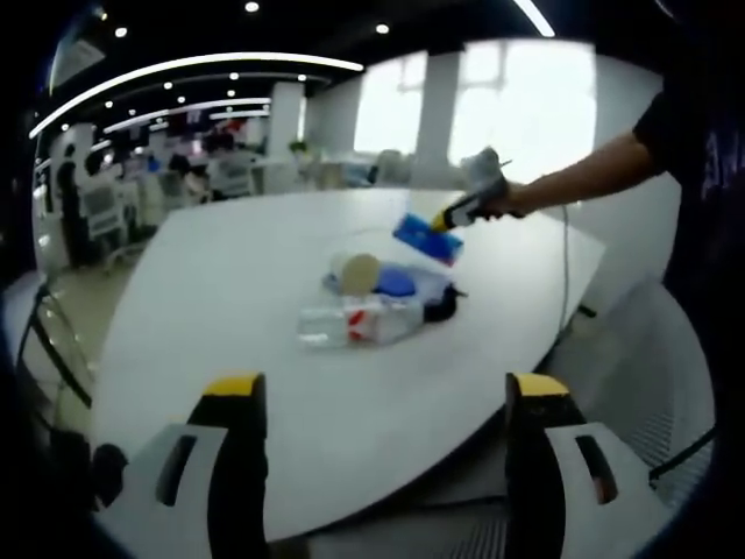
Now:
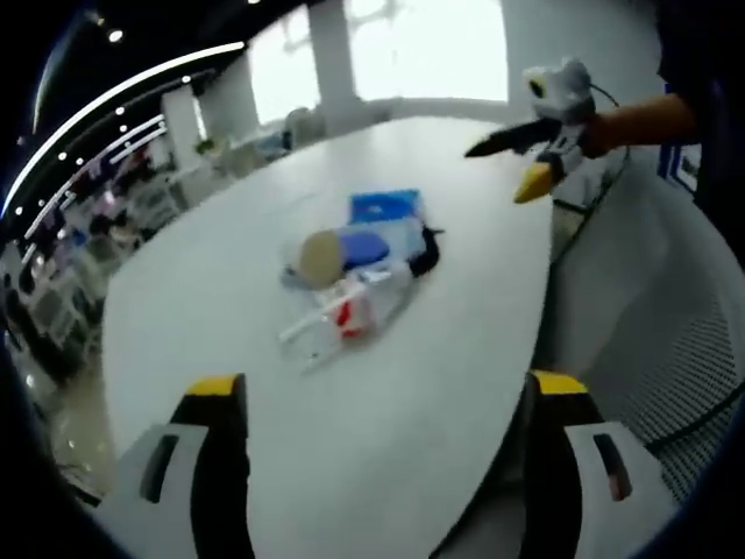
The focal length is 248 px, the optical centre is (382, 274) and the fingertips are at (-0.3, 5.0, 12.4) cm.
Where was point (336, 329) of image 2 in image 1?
[347, 326]
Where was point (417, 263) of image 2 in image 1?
[431, 310]
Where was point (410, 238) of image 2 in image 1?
[435, 289]
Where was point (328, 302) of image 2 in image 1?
[349, 305]
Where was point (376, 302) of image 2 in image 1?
[387, 321]
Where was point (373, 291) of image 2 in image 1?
[387, 312]
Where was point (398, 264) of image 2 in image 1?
[416, 303]
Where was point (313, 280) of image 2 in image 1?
[345, 287]
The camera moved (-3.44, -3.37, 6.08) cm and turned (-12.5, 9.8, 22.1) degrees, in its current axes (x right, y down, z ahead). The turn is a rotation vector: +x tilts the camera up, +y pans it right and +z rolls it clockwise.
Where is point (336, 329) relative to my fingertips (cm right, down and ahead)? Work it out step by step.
Same point in image 1: (347, 326)
Lens distortion: small
With the camera's turn undone = (347, 326) rotated by (12.5, -9.8, -22.1) degrees = (317, 291)
Shift in y = 291 - 329 = -38 px
Pixels from centre = 291 - 274 = 17 px
Depth = (focal length × move down - pixels from centre × move ahead) / shift = (248 × (-3.37) - 17 × 6.08) / (-38) = (-835.76 - 103.36) / (-38) = -939.12 / (-38) = 24.7 cm
Right of the camera ≈ -4.8 cm
Down from the camera ≈ 5.6 cm
Offset = (right, down, depth) - fingertips = (-4.8, 5.6, 24.7) - (-0.3, 5.0, 12.4) = (-4.5, 0.6, 12.3) cm
Between the fingers? no
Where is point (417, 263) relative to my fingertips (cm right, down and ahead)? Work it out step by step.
Same point in image 1: (431, 310)
Lens distortion: too large to triangulate
Depth ≈ 35.0 cm
Right of the camera = (x - centre x) × depth / focal length = (417 - 382) × 35.0 / 248 = 4.9 cm
Down from the camera = (y - centre y) × depth / focal length = (263 - 274) × 35.0 / 248 = -1.6 cm
Offset = (right, down, depth) - fingertips = (4.9, -1.6, 35.0) - (-0.3, 5.0, 12.4) = (5.2, -6.6, 22.6) cm
Between the fingers? no
